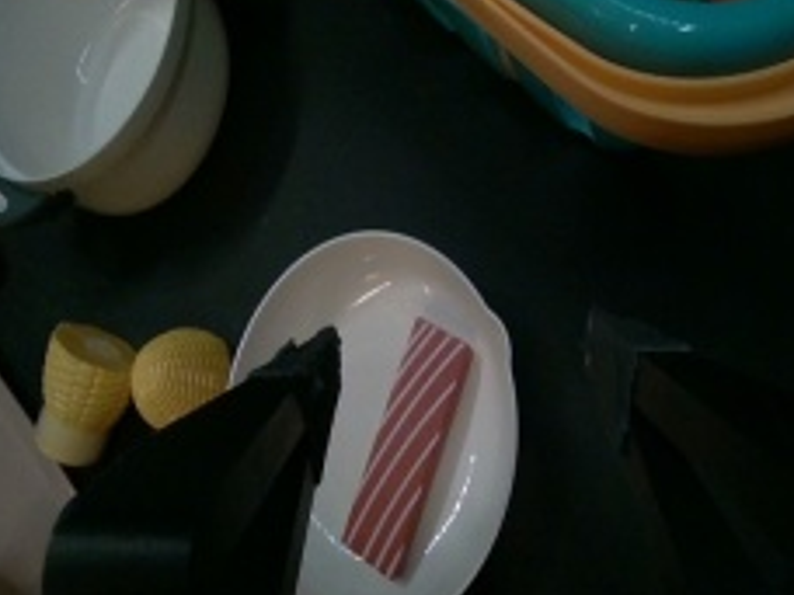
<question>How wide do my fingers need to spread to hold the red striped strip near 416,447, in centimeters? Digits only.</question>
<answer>2.2</answer>
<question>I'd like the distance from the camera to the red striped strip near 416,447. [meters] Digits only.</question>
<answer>0.194</answer>
